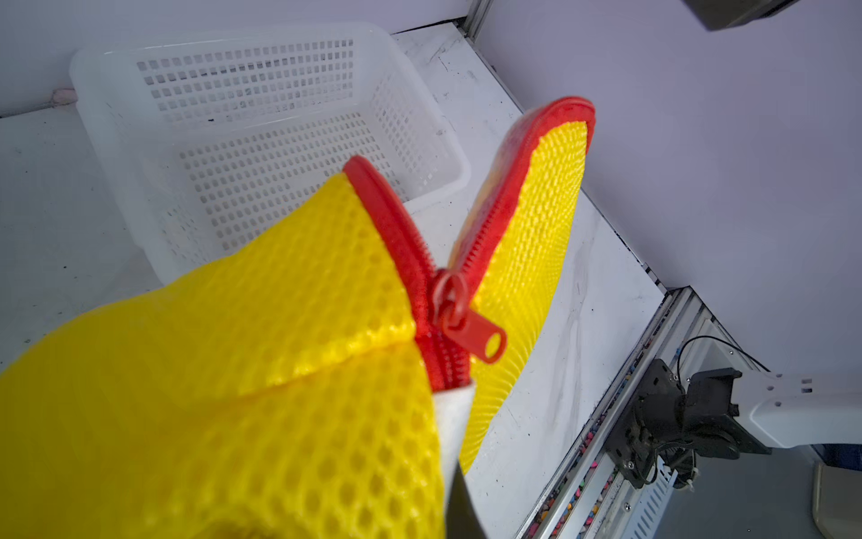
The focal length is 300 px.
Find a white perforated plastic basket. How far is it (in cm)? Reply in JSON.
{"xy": [226, 120], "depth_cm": 39.7}
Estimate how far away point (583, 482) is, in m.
0.42
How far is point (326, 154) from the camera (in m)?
0.45
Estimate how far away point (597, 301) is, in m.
0.54
